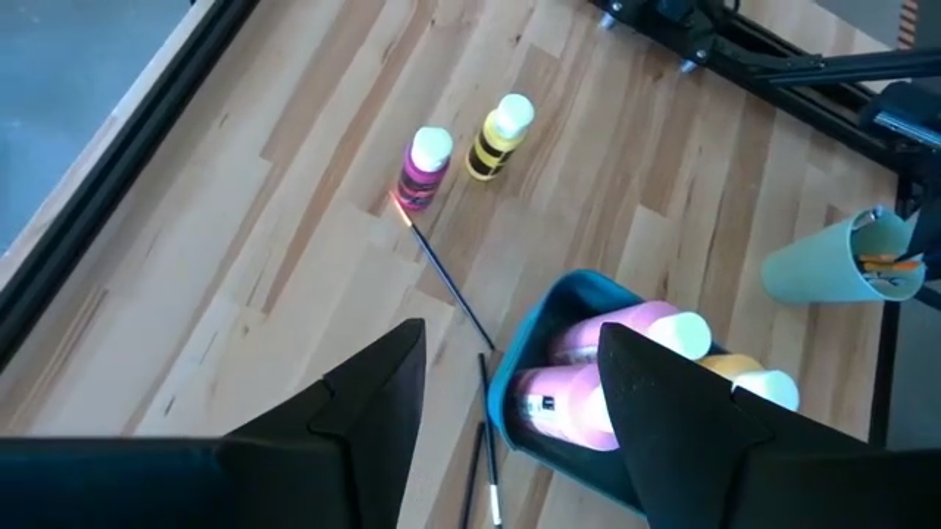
How far must you still advance to be level with the thin dark-handled paintbrush at pixel (406,219)? (in centimeters)

31.0

What lateral offset separates the thin dark-handled paintbrush at pixel (406,219) from the gripper's fingertips? (in centimeters)

left 7.0

